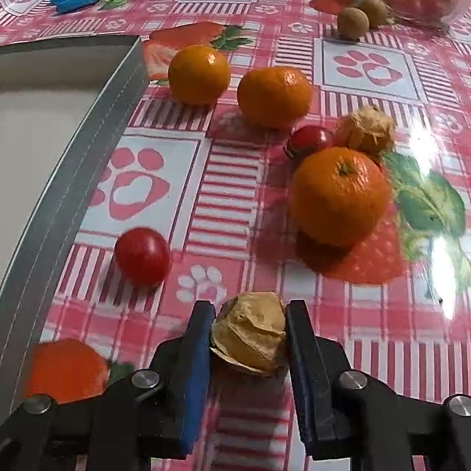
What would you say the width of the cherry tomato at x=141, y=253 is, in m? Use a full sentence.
The cherry tomato at x=141, y=253 is roughly 0.02 metres across.

